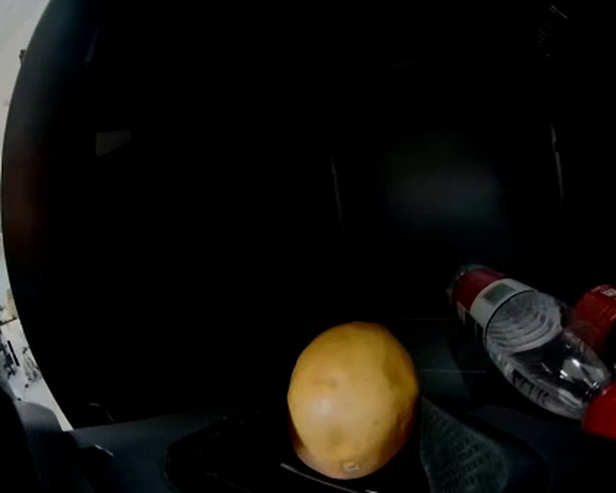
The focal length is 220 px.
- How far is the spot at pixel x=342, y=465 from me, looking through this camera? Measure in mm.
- About 60 millimetres
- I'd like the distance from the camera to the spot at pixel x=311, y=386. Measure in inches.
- About 3.1 inches
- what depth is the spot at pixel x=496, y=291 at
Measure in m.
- About 0.135 metres
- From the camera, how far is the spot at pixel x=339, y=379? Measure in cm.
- About 7.5 centimetres
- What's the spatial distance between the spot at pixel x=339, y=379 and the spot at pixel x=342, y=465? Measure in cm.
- About 3.6 centimetres
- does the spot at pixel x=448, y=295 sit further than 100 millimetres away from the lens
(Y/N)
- Y
